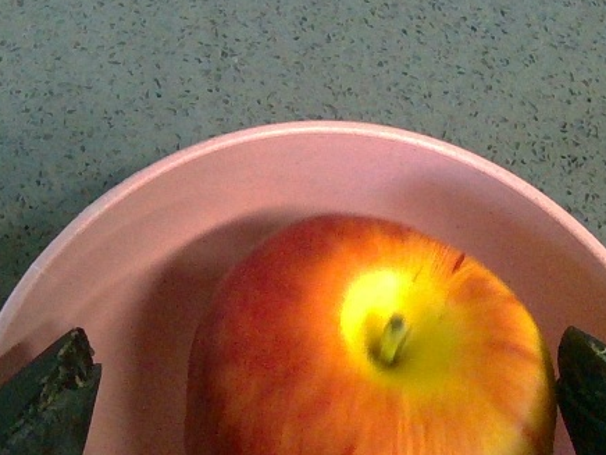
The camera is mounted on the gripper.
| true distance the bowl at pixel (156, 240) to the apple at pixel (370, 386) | 6 centimeters |
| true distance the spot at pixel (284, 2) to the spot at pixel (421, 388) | 17 centimeters |
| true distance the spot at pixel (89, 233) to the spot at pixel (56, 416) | 4 centimeters |
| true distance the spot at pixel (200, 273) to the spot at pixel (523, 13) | 17 centimeters |
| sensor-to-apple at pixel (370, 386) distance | 9 centimeters |
